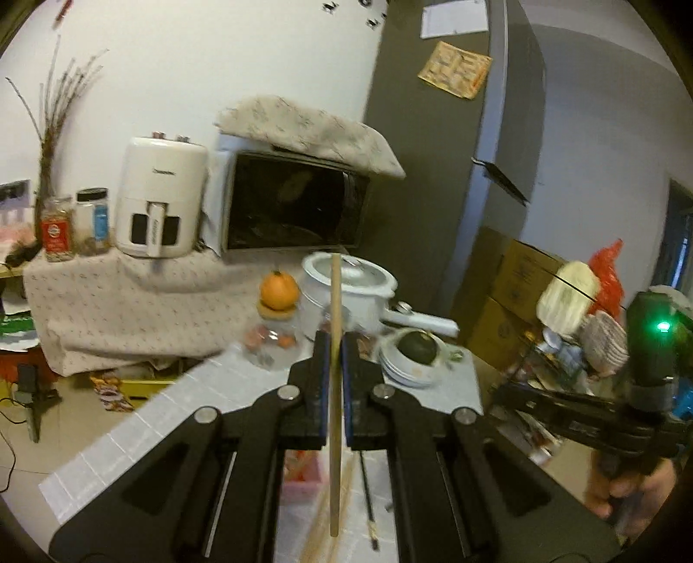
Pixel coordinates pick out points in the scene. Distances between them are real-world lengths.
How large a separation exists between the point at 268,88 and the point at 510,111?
2.751 ft

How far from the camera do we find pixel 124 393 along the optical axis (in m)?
0.473

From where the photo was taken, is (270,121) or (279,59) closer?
(270,121)

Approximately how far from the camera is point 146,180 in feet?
1.521

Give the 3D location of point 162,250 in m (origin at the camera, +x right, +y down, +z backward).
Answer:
(-0.415, -0.057, -0.546)

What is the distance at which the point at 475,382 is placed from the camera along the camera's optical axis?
0.584 m

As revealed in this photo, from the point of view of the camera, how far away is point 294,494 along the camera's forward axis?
24.0 centimetres

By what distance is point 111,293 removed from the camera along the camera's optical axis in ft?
1.559

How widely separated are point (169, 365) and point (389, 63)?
4.572 ft

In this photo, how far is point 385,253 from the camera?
40.00 inches

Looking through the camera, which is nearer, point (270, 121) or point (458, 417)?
point (458, 417)

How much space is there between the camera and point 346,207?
78.3cm

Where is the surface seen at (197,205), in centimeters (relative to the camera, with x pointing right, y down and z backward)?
(-35.8, -17.9, -61.5)

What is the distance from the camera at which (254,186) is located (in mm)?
583

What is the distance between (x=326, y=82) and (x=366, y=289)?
2.805 feet

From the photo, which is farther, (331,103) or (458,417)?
(331,103)

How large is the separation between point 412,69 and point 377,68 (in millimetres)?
202
